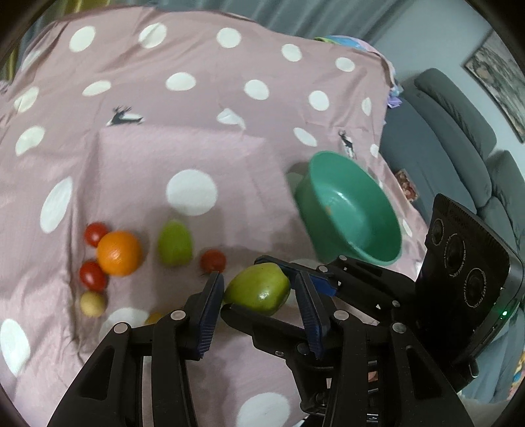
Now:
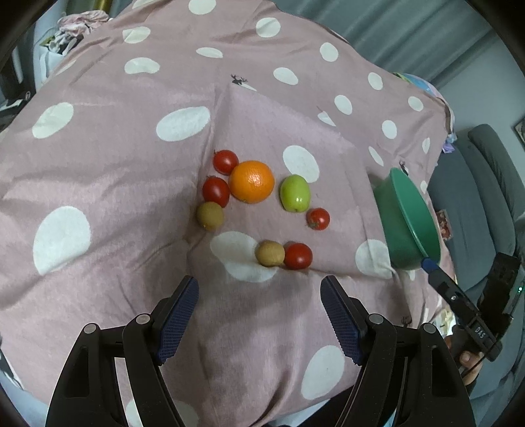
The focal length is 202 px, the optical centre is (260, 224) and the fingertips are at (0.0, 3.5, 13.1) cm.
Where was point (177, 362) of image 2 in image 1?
out of view
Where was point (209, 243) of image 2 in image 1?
[99, 331]
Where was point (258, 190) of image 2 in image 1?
[121, 266]
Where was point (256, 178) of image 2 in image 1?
[116, 254]
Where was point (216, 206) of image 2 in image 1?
[93, 294]
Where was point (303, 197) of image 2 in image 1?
[180, 250]
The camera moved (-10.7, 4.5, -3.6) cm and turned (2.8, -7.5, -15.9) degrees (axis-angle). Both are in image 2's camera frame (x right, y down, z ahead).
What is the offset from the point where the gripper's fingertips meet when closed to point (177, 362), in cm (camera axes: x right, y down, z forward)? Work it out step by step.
In image 1: out of view, so can't triangulate
Estimated depth ≈ 11.4 cm
Right of the camera ≈ -6.1 cm
Down from the camera ≈ 10.1 cm
Offset = (right, down, depth) − fingertips = (-6.1, 10.1, 11.4) − (0.0, 3.5, 13.1) = (-6.1, 6.6, -1.7) cm
Between the fingers? no
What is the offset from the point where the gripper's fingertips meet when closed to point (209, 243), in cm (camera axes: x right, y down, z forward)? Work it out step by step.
In image 1: (99, 331)
Lens distortion: too large to triangulate
Estimated depth ≈ 16.9 cm
Right of the camera = (x − centre x) × depth / focal length = (209 − 260) × 16.9 / 202 = -4.3 cm
Down from the camera = (y − centre y) × depth / focal length = (243 − 224) × 16.9 / 202 = 1.6 cm
Offset = (right, down, depth) − fingertips = (-4.3, 1.6, 16.9) − (0.0, 3.5, 13.1) = (-4.3, -1.9, 3.8) cm
Between the fingers? no
